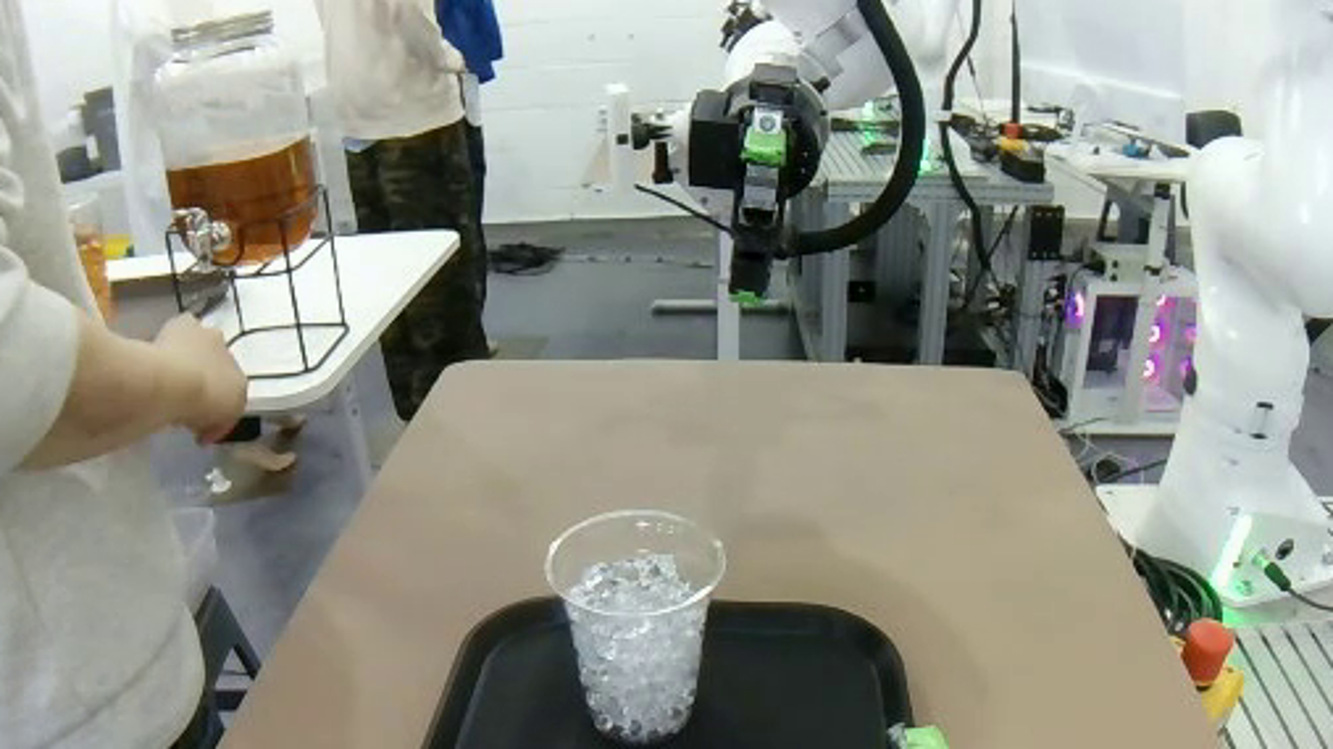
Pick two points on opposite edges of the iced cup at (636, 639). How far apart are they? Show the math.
True size ≈ 12.7 cm
Edges: (636, 511), (636, 742)
Apparent size = 742 − 511 = 231 px
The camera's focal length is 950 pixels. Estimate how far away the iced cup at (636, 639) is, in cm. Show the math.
Depth = focal length × true size / apparent size = 950 × 12.7 / 231 = 52.2 cm
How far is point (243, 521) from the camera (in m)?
2.300
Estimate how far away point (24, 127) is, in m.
0.433
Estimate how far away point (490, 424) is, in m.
0.848
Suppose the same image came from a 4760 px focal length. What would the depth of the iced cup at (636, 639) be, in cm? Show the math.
Depth = focal length × true size / apparent size = 4760 × 12.7 / 231 = 261.7 cm
